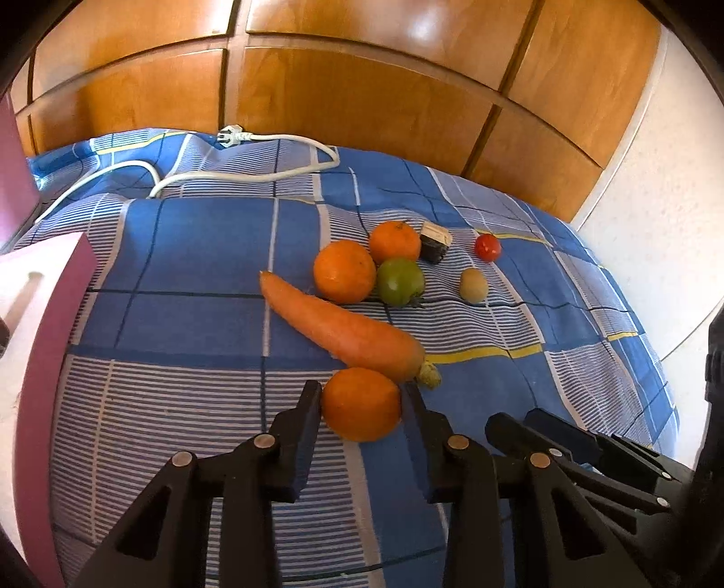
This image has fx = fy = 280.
Q1. so where's the long carrot relative to the camera? x, y, z please, in meters, axes x right, y down, z forward.
A1. (0.002, 0.013, 0.135)

